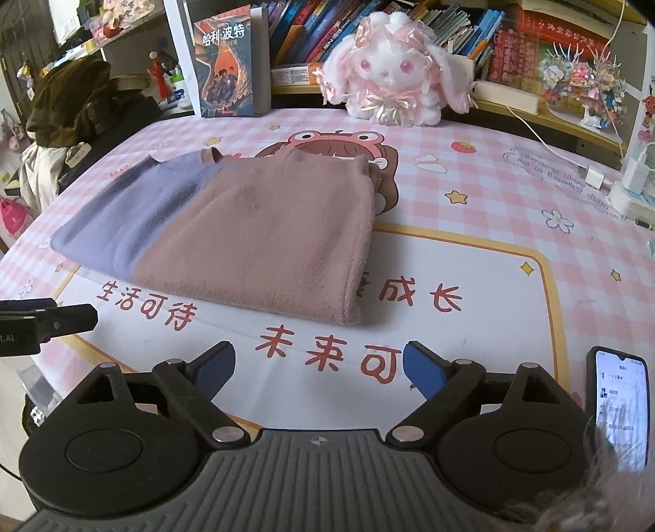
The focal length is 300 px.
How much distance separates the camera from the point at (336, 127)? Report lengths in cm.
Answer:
Depth: 44.6 centimeters.
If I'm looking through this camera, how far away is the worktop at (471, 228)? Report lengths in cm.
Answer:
Looks like 26.3 centimeters.
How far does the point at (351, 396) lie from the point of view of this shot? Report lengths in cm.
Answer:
Its depth is about 17.7 centimeters.
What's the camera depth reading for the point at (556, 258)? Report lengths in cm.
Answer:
It's 22.5 centimeters away.
